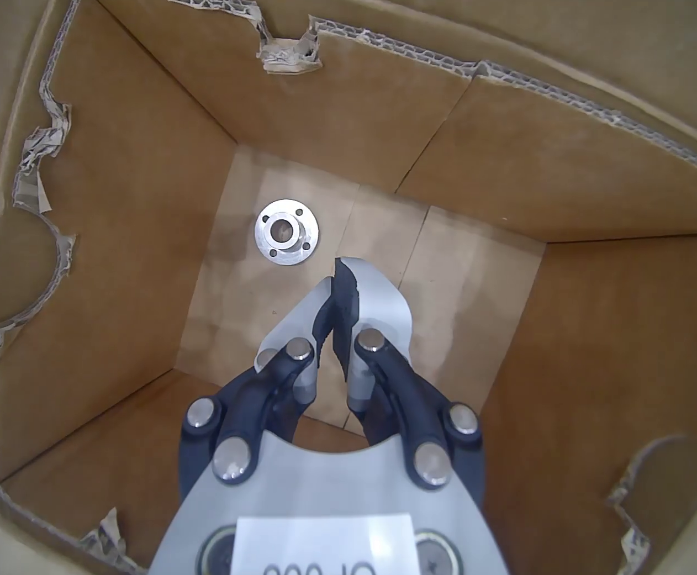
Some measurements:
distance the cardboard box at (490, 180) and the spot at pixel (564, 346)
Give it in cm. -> 12.8 centimetres
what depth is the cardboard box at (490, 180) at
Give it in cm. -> 14.0 centimetres
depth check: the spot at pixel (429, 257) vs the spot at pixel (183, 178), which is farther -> the spot at pixel (429, 257)
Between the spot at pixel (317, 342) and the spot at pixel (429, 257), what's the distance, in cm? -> 16.2 centimetres
